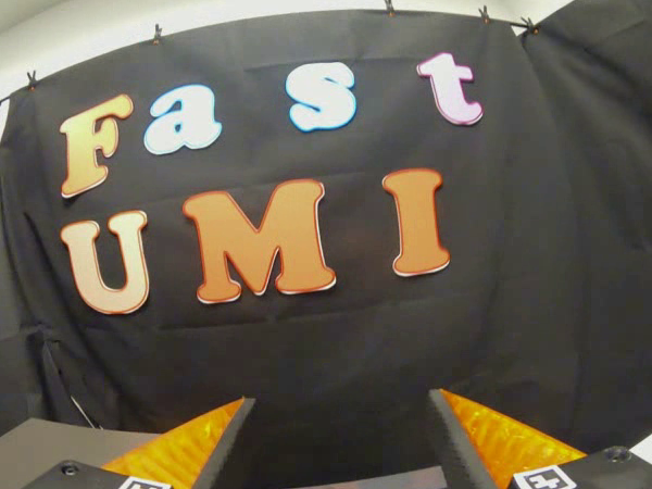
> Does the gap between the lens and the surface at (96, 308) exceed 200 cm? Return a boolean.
false
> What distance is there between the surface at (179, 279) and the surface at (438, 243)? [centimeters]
around 70.5 cm
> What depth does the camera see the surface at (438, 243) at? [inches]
around 36.3 in
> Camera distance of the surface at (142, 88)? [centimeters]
around 88.5 cm
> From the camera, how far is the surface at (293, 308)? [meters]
around 0.887 m
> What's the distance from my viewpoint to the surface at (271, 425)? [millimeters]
around 868 mm
